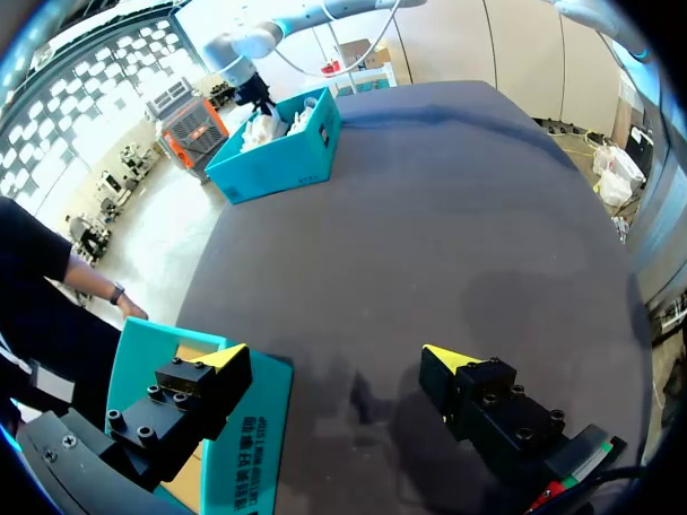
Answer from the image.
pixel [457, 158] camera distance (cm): 46.0
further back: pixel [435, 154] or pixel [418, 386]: pixel [435, 154]
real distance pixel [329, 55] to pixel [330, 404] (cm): 264.2
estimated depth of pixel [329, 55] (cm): 174.1
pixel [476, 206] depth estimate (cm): 37.6
